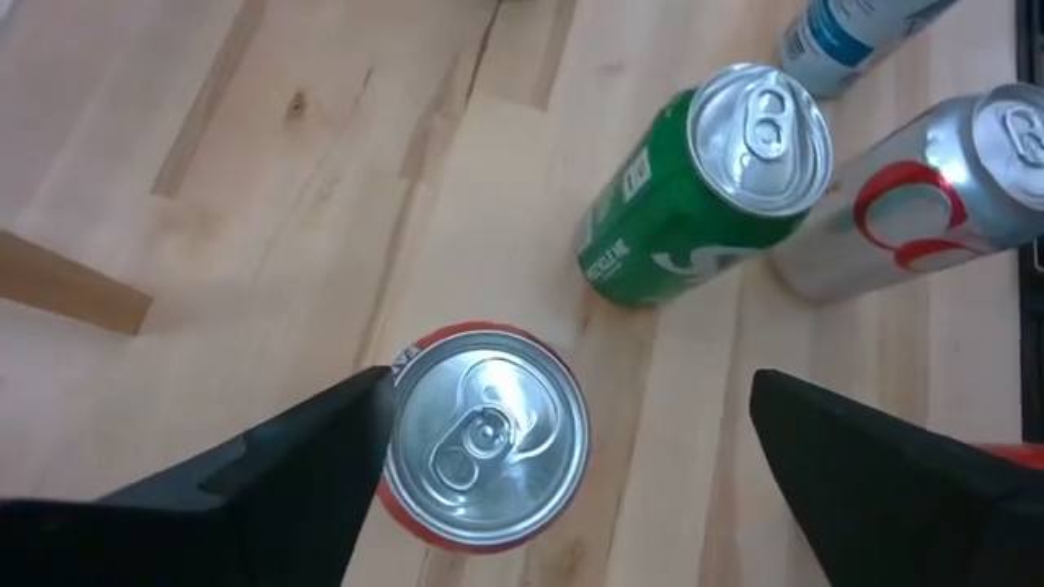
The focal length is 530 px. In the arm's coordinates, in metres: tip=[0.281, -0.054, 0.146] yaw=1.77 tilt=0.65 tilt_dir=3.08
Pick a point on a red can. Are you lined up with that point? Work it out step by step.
Red can: pixel (483, 436)
Where the gripper would land if lowered straight down: (540, 403)
Error right in the picture ≈ -0.015 m
Error up in the picture ≈ -0.009 m
Picture right, in the arm's axes = (cos(yaw), sin(yaw)) = (cos(1.77), sin(1.77)) = (-0.198, 0.980)
Picture up, in the arm's axes = (-sin(yaw), cos(yaw)) = (-0.980, -0.198)
Move = error right × picture right + error up × picture up = -0.015 × (-0.198, 0.980) + (-0.009) × (-0.980, -0.198) = (0.012, -0.013) m
Target = tip + move = (0.281, -0.054) + (0.012, -0.013) = (0.293, -0.067) m
Distance to move = √(0.012² + (-0.013)²) = 0.018 m
Lined up (within 0.02 m)? 0.018 < 0.02, so yes
